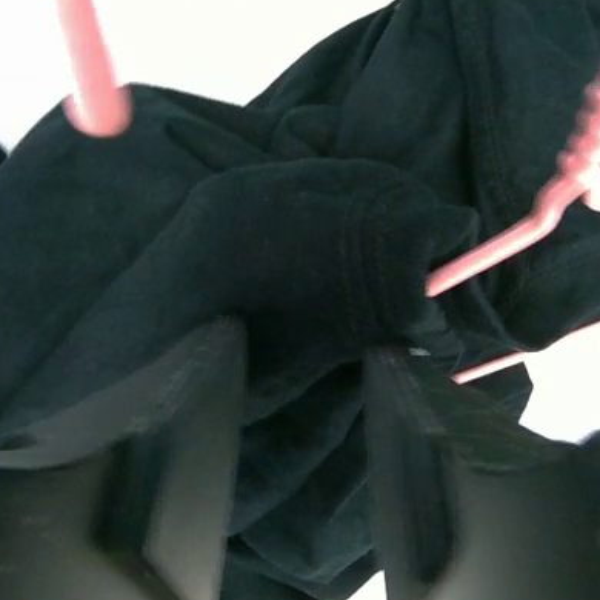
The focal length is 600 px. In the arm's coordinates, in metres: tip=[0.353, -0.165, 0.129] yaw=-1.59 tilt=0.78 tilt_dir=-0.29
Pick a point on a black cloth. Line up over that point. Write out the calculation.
Black cloth: at (13, 280)
Going straight down, the gripper lands at: (303, 331)
Gap right in the image ≈ -0.074 m
Gap up in the image ≈ 0.010 m
Image right, in the arm's axes = (cos(yaw), sin(yaw)) = (cos(-1.59), sin(-1.59)) = (-0.019, -1.000)
Image up, in the arm's axes = (-sin(yaw), cos(yaw)) = (1.000, -0.019)
Move = gap right × image right + gap up × image up = -0.074 × (-0.019, -1.000) + 0.010 × (1.000, -0.019) = (0.011, 0.074) m
Target = tip + move = (0.353, -0.165) + (0.011, 0.074) = (0.364, -0.091) m
Length of the move = √(0.011² + 0.074²) = 0.075 m
Lined up before moving (within 0.02 m)? 0.075 ≥ 0.02, so no
